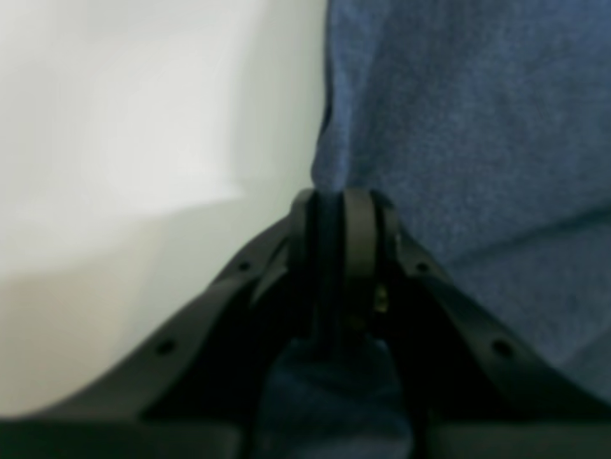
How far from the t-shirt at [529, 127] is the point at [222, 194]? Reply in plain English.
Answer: My estimate is 11.9 cm.
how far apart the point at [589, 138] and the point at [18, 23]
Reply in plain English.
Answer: ~21.7 cm
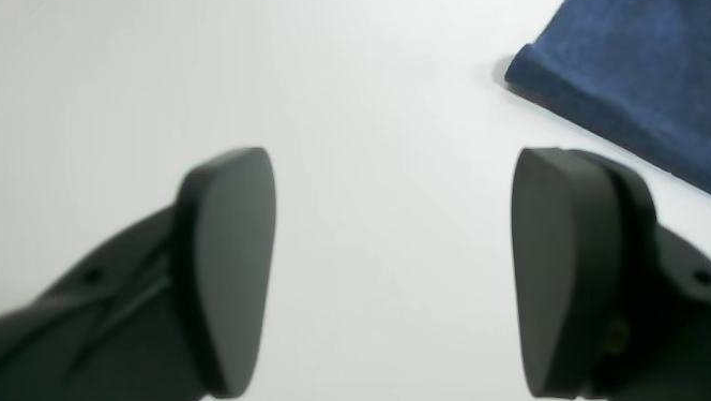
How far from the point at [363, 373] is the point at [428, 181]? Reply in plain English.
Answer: My estimate is 8.8 cm.
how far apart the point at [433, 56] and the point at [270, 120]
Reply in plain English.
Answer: ~8.7 cm
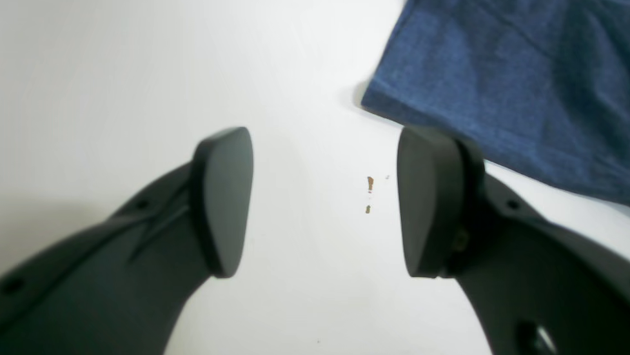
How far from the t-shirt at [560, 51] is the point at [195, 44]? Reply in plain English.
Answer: My estimate is 26.1 cm.
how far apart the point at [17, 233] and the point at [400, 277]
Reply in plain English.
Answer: ~22.7 cm
